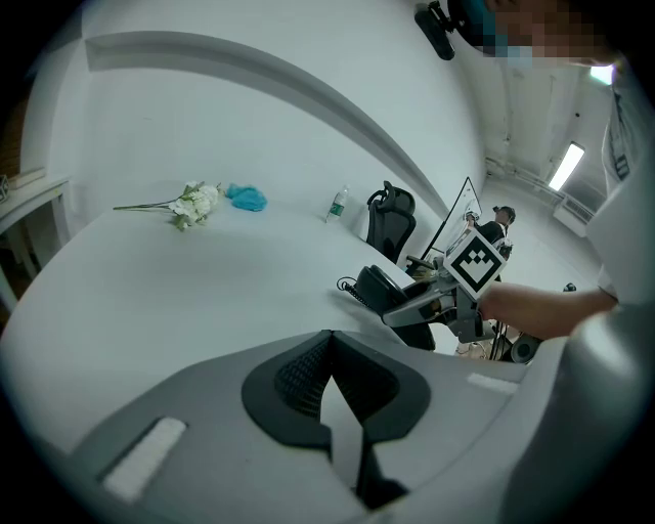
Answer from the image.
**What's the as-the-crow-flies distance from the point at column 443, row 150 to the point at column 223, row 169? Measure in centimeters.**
211.8

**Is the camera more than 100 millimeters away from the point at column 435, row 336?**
yes

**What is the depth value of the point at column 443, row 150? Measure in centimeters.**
130.8

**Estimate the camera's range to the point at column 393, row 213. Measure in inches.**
42.8

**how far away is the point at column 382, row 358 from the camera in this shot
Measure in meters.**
0.069

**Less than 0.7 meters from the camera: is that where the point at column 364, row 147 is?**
no

